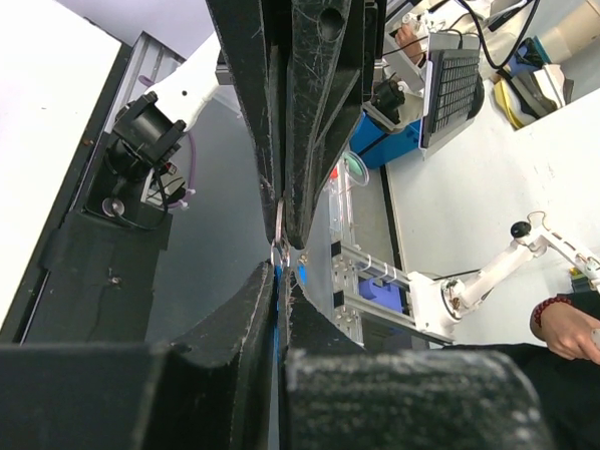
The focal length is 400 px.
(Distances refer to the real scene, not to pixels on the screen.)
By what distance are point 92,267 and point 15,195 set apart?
0.404 feet

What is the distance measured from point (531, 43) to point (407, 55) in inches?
92.85

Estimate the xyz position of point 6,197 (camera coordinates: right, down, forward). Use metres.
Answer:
(-0.350, -0.032, 0.457)

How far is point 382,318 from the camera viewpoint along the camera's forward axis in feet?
2.81

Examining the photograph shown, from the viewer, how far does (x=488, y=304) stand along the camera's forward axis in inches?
83.70

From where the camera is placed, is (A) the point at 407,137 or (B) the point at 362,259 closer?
(B) the point at 362,259

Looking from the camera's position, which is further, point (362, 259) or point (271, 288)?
point (362, 259)

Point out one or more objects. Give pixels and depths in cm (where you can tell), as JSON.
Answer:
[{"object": "slim silver key", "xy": [279, 226], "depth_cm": 14.6}, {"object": "thin ring", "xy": [284, 255]}, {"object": "blue tag", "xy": [276, 286], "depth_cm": 12.1}]

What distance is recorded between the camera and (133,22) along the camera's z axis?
2.298 ft

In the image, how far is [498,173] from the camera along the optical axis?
2341 mm

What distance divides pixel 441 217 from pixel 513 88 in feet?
2.96

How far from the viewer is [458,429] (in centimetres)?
3.0

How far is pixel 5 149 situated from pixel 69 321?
9.04 inches

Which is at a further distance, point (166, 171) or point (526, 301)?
point (526, 301)

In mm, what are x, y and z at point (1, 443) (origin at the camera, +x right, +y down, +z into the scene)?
(-23, 17, 29)

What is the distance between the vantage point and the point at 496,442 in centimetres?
2.9

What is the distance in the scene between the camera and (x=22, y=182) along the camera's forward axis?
1.563 ft

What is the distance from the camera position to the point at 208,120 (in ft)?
2.49
